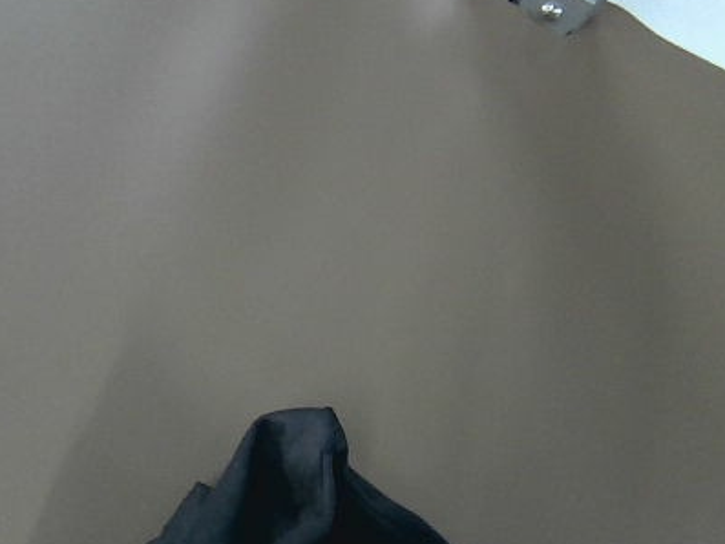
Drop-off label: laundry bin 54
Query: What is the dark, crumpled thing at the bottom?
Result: It looks like a piece of dark fabric.
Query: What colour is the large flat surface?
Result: Greyish brown
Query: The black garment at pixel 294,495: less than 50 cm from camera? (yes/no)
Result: yes
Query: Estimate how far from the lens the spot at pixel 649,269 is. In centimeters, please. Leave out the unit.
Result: 34.1
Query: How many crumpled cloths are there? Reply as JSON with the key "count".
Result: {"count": 1}
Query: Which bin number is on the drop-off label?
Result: Bin 54
